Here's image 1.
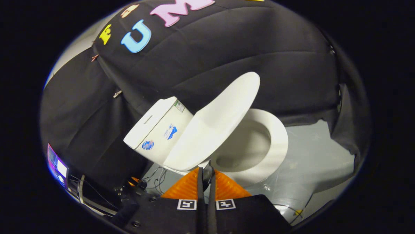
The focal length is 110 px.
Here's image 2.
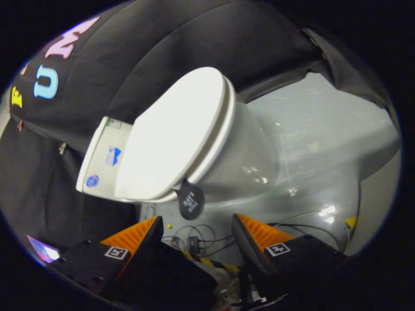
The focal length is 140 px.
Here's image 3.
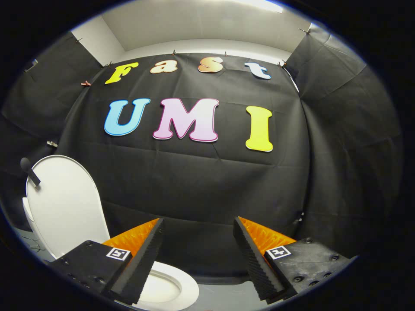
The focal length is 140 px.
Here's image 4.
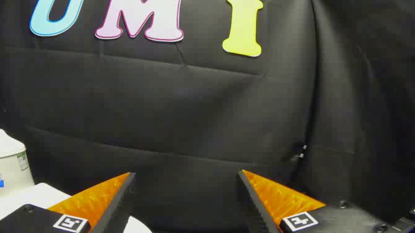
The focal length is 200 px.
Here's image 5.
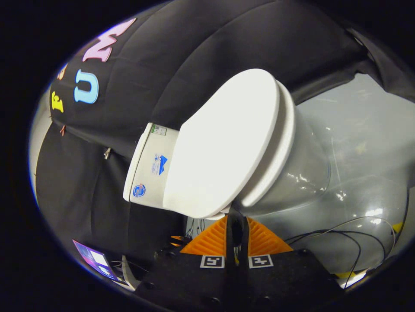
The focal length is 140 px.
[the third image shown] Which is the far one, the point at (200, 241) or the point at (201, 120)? The point at (201, 120).
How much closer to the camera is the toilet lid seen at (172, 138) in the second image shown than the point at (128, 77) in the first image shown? 65 cm.
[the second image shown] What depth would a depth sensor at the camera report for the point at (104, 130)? 47 cm.
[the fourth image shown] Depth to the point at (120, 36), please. 68 cm.
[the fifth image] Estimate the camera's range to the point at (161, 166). 54 cm.
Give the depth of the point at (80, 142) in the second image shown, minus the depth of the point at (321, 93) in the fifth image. 49 cm.
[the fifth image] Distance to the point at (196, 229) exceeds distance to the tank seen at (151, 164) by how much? 65 cm.
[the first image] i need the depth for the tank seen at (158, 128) 49 cm.
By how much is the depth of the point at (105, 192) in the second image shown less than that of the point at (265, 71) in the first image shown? 10 cm.
